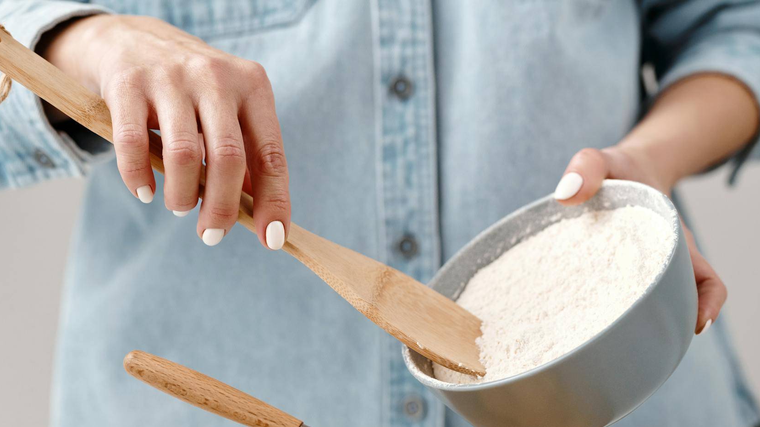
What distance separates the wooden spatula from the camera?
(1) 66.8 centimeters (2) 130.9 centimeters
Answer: 1
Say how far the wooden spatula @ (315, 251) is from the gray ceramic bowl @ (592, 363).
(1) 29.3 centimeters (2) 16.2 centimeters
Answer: 2
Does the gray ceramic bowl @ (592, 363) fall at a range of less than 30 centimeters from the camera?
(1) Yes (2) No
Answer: 2
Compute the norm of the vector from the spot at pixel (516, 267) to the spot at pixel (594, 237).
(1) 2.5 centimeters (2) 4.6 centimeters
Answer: 2
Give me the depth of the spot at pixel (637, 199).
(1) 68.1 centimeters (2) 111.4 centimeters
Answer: 1
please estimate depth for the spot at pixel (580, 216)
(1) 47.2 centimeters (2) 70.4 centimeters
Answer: 2
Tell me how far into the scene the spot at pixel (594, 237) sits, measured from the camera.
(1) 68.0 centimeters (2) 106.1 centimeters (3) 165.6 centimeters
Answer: 1
